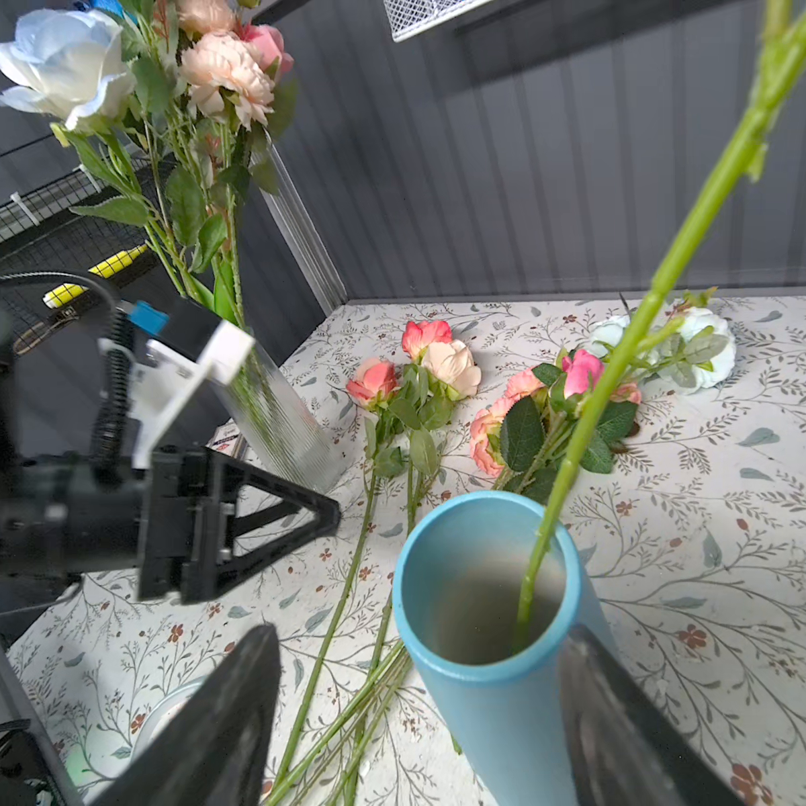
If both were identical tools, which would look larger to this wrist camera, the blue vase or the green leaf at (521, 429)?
the blue vase
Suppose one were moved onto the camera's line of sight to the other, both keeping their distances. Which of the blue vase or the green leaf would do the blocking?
the blue vase
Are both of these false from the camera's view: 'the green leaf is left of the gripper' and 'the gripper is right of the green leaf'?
yes
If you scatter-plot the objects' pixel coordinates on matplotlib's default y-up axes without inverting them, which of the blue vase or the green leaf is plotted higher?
the blue vase
